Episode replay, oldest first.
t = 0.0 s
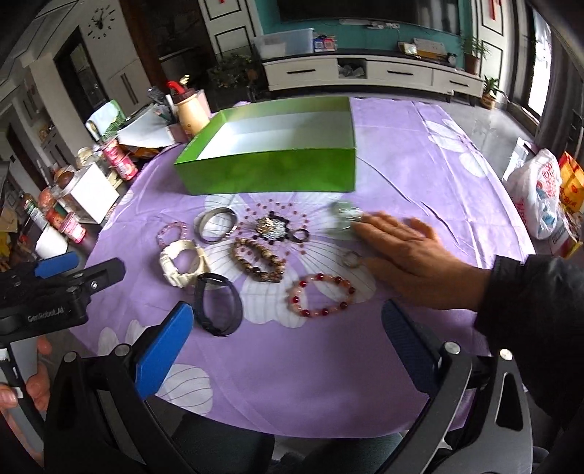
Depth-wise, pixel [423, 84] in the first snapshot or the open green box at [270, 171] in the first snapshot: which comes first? The open green box at [270, 171] in the first snapshot, it seems.
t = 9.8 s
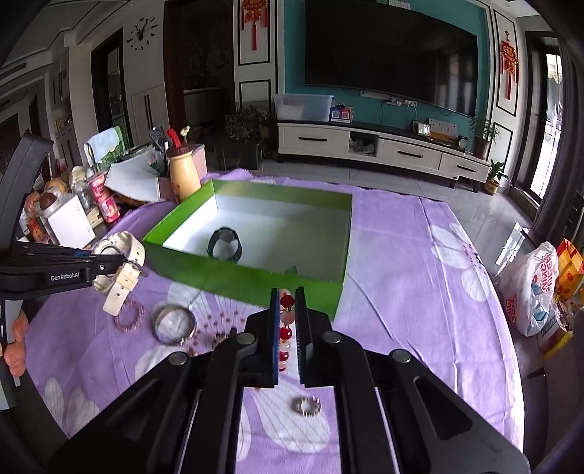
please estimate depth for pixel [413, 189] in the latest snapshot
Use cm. Looks like 159.9 cm.
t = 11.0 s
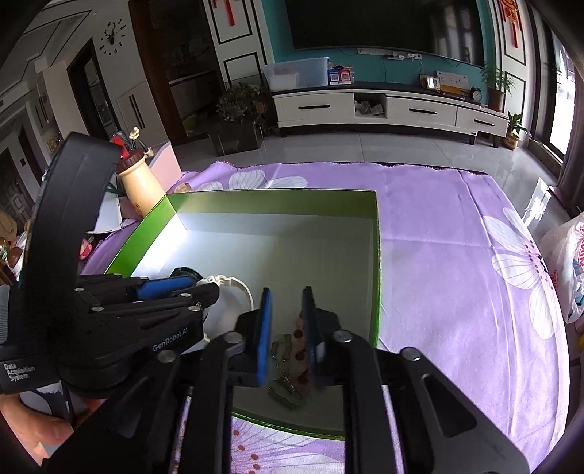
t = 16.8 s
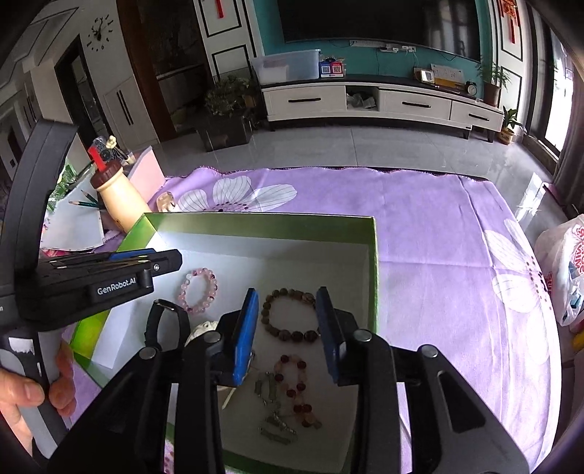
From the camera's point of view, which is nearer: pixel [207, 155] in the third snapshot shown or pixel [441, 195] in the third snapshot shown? Pixel [441, 195] in the third snapshot shown is in front.
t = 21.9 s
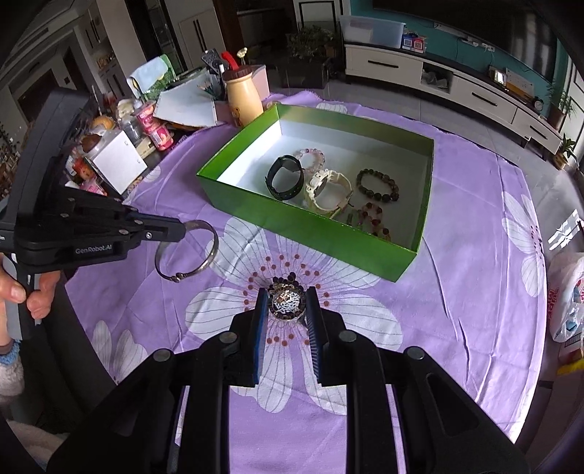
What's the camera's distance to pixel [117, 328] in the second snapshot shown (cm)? Its depth is about 23.0 cm.
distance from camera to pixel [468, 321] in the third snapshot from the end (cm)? It's 16.0 cm away.
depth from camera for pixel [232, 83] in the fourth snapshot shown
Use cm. Roughly 146.3 cm from the viewpoint.
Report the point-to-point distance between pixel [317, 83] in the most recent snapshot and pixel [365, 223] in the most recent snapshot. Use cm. Best guess: 167.8 cm.
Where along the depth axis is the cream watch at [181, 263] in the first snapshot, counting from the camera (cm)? 29.0 cm.
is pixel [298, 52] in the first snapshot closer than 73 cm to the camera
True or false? false
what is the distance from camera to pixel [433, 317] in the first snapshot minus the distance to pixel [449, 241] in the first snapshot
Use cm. About -4.6 cm.
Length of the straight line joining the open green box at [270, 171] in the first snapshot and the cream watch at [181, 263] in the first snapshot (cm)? 17.9 cm
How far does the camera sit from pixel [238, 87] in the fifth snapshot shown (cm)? About 37.3 cm.
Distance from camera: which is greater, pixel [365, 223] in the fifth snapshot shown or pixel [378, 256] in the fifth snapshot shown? Looks like pixel [365, 223] in the fifth snapshot shown.
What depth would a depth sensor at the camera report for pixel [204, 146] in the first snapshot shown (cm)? The depth is 39.2 cm.
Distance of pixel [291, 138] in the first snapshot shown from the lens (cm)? Depth: 42.2 cm.
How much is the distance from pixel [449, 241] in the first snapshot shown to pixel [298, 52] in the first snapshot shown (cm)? About 190.3 cm, straight-line.
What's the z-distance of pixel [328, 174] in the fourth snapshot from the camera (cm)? Depth: 36.7 cm.
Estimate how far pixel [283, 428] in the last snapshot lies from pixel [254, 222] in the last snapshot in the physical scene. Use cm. Close to 25.7 cm.
